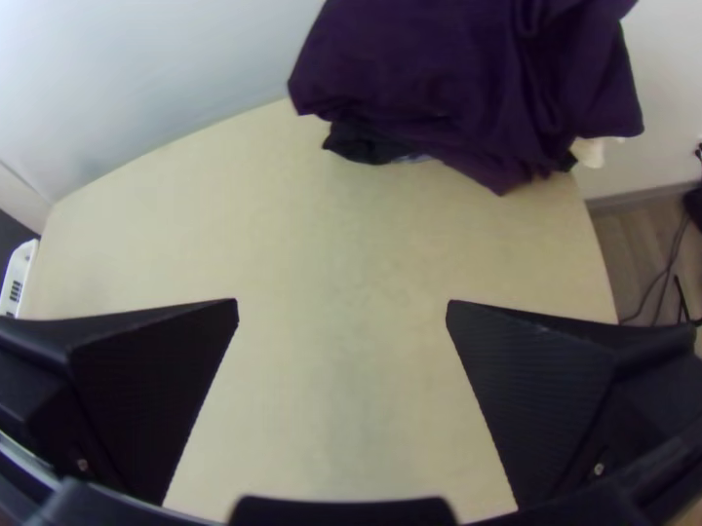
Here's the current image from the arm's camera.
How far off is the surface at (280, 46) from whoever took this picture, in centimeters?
It's roughly 49.5 centimeters from the lens.

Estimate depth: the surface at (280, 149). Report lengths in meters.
The depth is 0.426 meters.

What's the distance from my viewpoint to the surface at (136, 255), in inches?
Close to 17.7 inches.

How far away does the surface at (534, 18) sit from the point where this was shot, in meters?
0.131 meters, roughly.

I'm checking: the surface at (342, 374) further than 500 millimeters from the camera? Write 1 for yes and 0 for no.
0

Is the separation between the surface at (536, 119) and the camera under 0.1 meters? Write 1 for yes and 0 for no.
0

